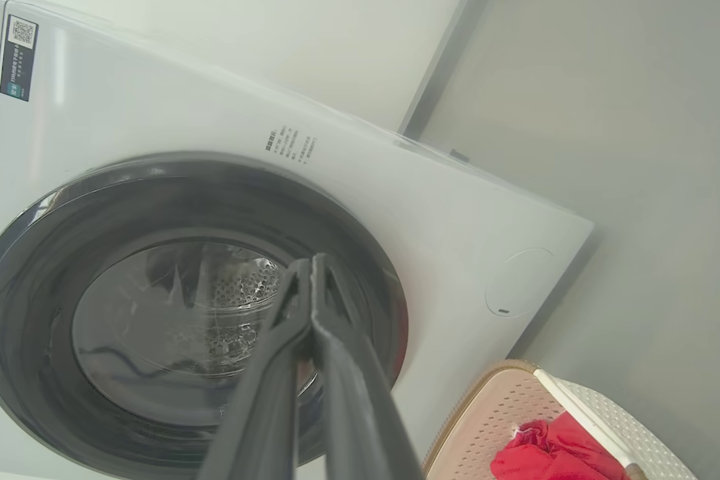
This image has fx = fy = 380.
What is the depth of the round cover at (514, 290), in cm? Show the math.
Real size ≈ 11.2 cm
Endpoints: (494, 313), (550, 253)
Apparent size = √((550 − 494)² + (313 − 253)²) = 82 px
Depth = focal length × real size ÷ apparent size = 380 × 11.2 ÷ 82 = 51.9 cm
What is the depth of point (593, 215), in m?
0.534
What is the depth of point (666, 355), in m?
0.407
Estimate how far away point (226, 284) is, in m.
0.490
